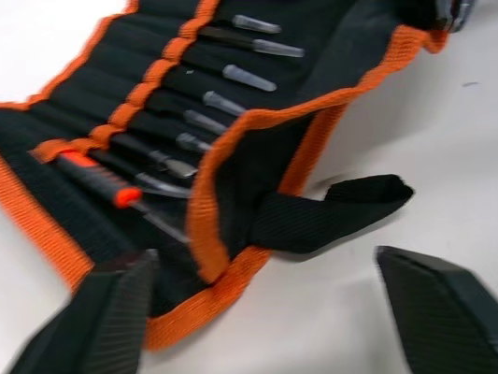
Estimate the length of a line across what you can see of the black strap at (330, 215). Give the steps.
Actual span ≈ 5.2 cm
Edges: (251, 230), (407, 202)
Span in pixels = √((407 - 251)² + (230 - 202)²) = 158 px
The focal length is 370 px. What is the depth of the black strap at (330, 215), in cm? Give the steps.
Distance from the camera = focal length × actual span / span in pixels = 370 × 5.2 / 158 = 12.2 cm
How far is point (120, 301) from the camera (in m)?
0.07
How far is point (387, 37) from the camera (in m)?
0.12
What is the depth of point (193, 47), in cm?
18.1
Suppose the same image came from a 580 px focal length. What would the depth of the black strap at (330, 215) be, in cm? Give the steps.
Distance from the camera = focal length × actual span / span in pixels = 580 × 5.2 / 158 = 19.1 cm
